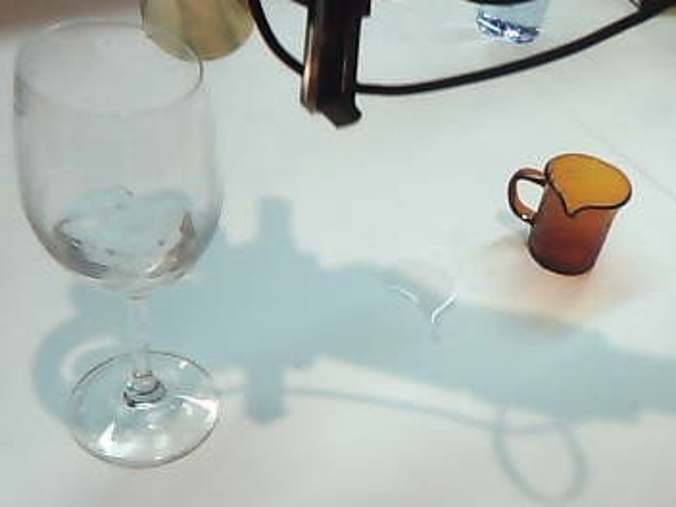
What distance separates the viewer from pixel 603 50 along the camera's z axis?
82.5 cm

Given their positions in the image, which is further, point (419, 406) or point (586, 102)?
point (586, 102)

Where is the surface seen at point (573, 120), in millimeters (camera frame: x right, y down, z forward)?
(198, -113, 728)

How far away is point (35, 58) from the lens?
0.34 metres

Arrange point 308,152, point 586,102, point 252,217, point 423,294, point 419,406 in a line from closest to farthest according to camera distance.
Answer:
point 419,406
point 423,294
point 252,217
point 308,152
point 586,102

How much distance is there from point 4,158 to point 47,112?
312 mm

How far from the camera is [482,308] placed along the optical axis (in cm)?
55.1

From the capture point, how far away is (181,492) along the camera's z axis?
0.43 metres

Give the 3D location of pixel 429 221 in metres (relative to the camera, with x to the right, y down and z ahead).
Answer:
(0.064, -0.022, 0.610)

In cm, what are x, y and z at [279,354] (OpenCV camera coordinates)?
(-3.4, 5.8, 50.6)

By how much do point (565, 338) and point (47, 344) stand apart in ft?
0.99

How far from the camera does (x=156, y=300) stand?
528 mm

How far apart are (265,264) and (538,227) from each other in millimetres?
183

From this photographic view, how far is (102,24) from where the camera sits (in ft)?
1.15

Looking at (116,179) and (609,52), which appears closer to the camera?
(116,179)

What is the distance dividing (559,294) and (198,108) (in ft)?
1.03

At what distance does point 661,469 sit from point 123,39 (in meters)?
0.35

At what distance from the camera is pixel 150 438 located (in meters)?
0.45

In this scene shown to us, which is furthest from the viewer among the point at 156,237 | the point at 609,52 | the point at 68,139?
the point at 609,52

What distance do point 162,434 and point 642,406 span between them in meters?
0.28

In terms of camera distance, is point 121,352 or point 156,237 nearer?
point 156,237

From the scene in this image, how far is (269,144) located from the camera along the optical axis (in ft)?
2.15

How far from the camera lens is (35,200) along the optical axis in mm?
343
